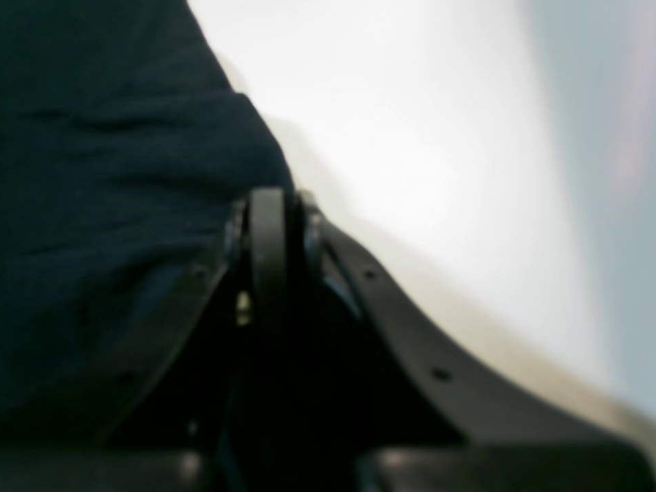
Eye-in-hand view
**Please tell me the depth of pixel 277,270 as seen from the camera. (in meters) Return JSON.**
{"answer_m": 0.10}

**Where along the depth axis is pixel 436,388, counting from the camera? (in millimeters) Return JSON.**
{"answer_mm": 55}

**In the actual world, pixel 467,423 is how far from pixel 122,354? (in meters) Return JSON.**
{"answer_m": 0.05}

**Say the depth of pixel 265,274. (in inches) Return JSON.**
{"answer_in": 4}

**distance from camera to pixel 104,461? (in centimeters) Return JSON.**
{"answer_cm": 3}

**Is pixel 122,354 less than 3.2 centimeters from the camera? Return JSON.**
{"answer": false}

